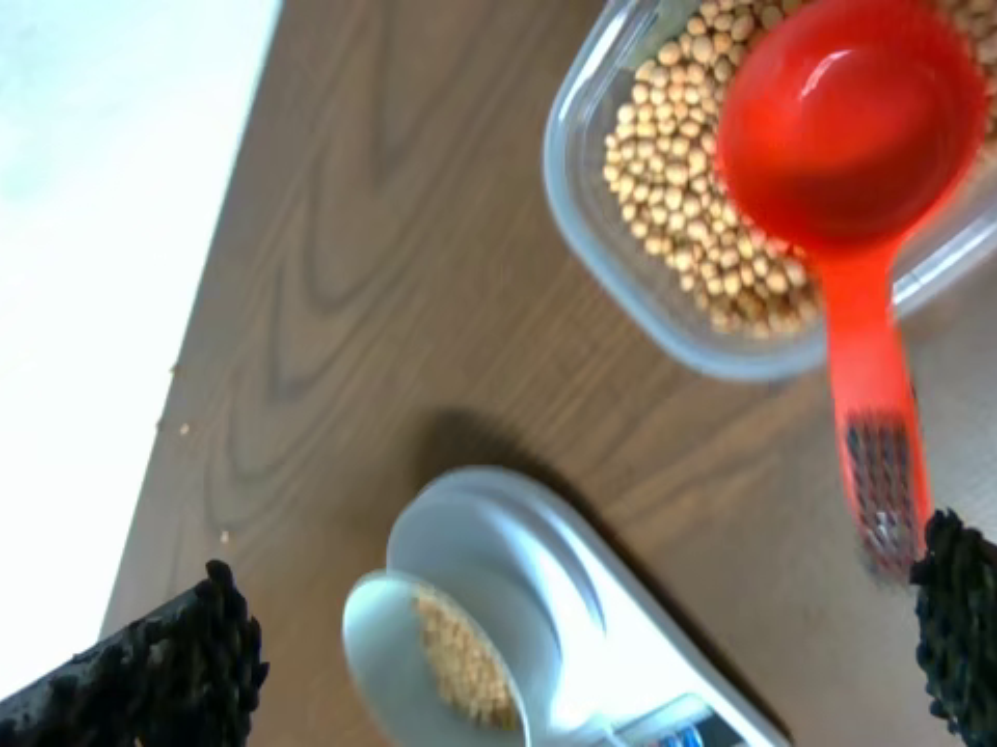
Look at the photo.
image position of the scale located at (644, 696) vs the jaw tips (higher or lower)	lower
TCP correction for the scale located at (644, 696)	right: 3.9 centimetres and down: 21.1 centimetres
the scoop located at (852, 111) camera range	17.9 centimetres
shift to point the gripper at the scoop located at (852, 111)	right: 7.7 centimetres and up: 6.0 centimetres
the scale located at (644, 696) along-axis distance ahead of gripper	16.1 centimetres
